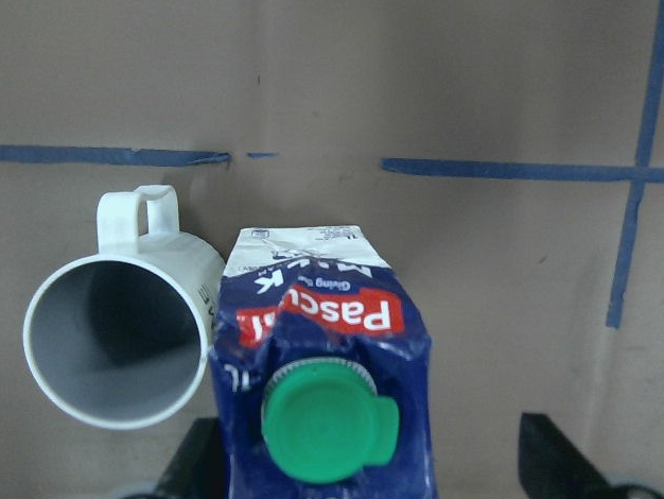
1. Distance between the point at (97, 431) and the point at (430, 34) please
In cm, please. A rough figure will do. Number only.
33
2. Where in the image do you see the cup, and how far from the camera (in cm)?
(117, 349), 28 cm
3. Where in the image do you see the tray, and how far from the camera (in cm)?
Not in this picture.
